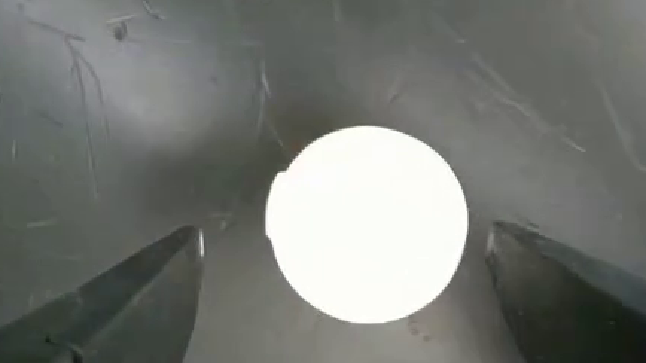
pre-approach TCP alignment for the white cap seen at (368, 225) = 3 mm right, 3 mm up
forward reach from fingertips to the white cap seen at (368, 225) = 6 mm
